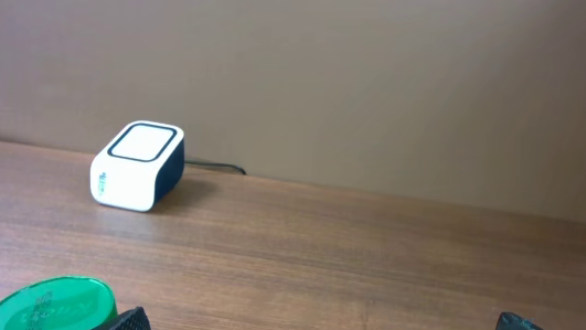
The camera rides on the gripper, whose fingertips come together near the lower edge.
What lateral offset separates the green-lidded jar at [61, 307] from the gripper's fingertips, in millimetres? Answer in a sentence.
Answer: To line the gripper up with the green-lidded jar at [61, 307], it needs to move 157 millimetres left.
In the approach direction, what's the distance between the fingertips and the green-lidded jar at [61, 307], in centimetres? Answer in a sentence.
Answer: To be level with the green-lidded jar at [61, 307], the gripper must still advance 9.4 centimetres.
